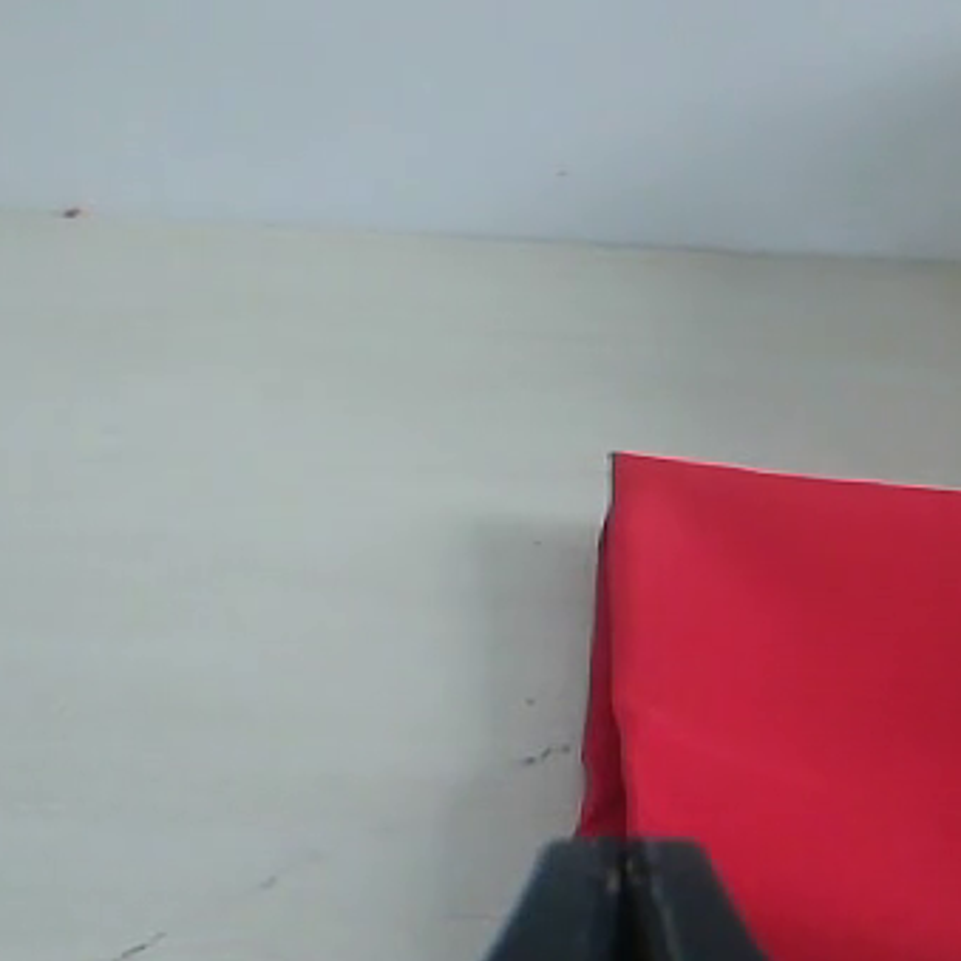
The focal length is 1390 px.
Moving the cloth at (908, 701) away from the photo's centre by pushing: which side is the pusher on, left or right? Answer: left
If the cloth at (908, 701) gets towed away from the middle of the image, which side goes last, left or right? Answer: left
